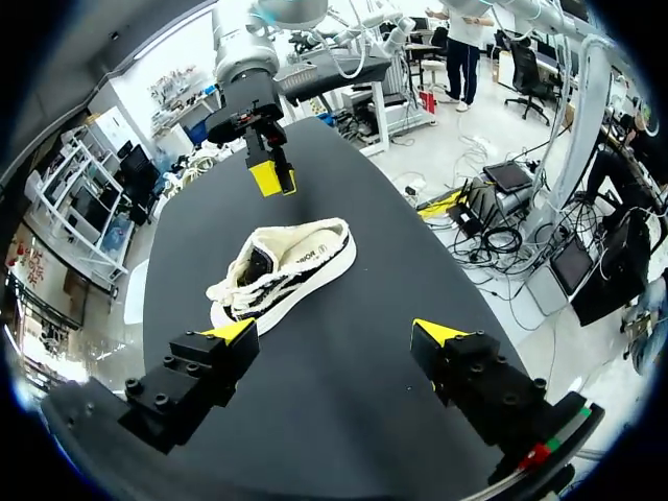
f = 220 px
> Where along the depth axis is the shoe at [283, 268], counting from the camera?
0.8 ft
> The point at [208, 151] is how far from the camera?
3.8 ft
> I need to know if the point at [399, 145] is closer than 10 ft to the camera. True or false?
true
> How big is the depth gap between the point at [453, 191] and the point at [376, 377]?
3.4 ft
